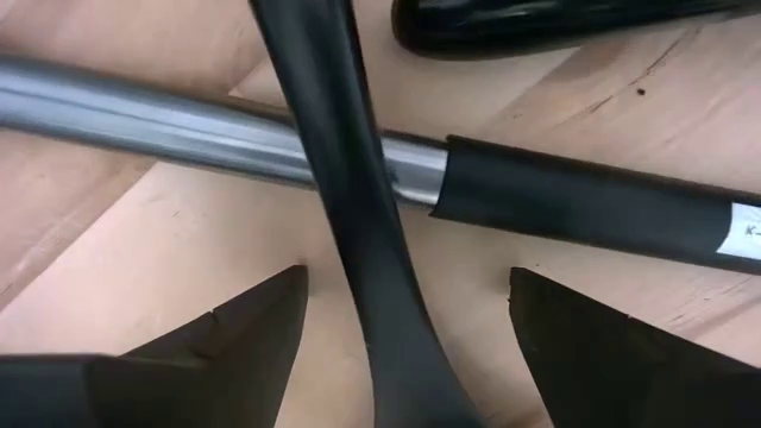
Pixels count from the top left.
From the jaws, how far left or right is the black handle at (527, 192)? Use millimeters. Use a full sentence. The arm's lateral step to align the jaws with the black handle at (527, 192) is 22 mm to the right.
